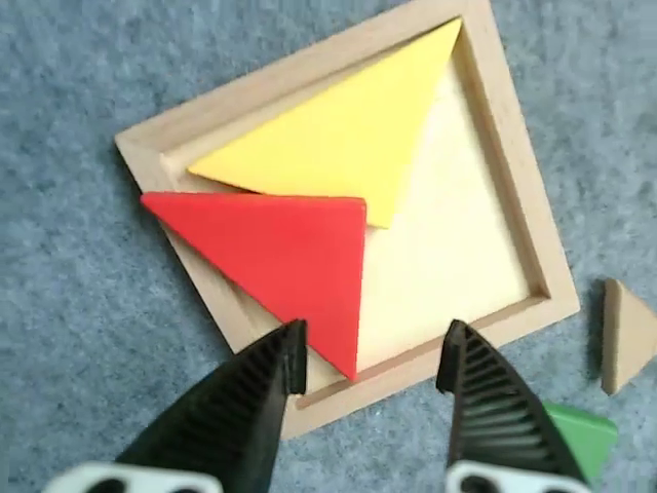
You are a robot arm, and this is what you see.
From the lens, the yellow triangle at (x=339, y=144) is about 14.9 cm away.
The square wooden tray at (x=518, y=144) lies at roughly 15.4 cm from the camera.
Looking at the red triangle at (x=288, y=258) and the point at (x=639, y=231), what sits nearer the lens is the red triangle at (x=288, y=258).
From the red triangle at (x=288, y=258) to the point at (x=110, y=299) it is 6.7 cm.
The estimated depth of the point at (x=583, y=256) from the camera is 17.7 cm.
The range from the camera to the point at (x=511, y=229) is 16.8 cm.
